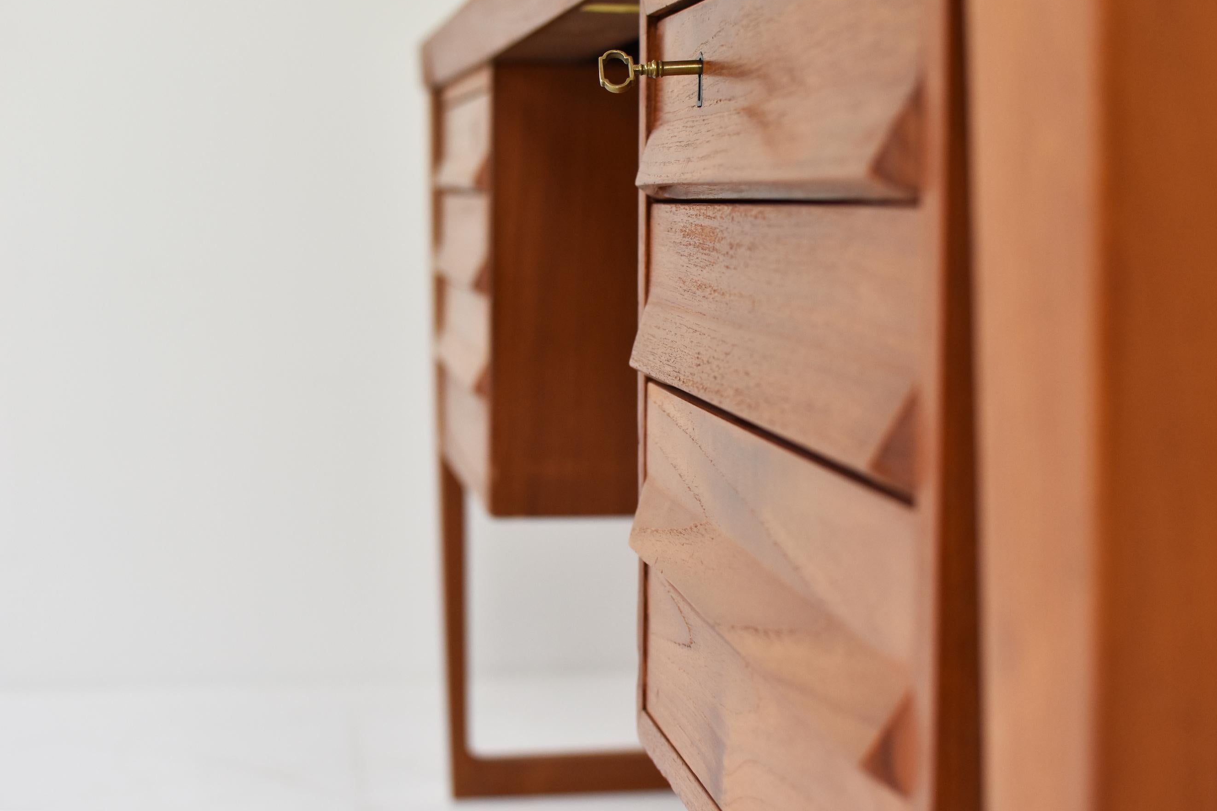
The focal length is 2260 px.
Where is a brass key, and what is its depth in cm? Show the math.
Pixel: (651, 70)
Endpoints: (600, 70), (703, 70)
Apparent size = 703 − 600 = 103 px
True size ≈ 5.3 cm
Distance from the camera = focal length × true size / apparent size = 2260 × 5.3 / 103 = 116.3 cm
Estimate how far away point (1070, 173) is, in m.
0.761
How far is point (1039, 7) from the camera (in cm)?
77.6
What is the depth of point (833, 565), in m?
0.955
